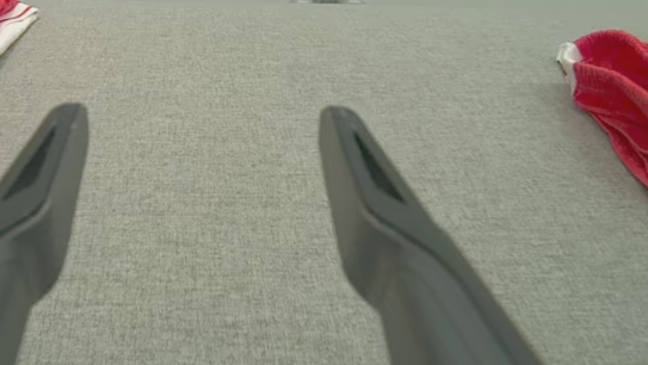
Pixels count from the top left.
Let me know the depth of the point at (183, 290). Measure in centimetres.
22.2 cm
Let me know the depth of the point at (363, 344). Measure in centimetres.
22.3 cm
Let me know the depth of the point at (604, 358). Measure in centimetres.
23.8 cm
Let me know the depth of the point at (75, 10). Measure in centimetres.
39.6 cm
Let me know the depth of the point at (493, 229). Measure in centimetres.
27.4 cm
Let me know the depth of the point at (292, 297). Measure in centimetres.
22.9 cm
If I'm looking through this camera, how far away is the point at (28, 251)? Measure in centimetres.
7.3 cm
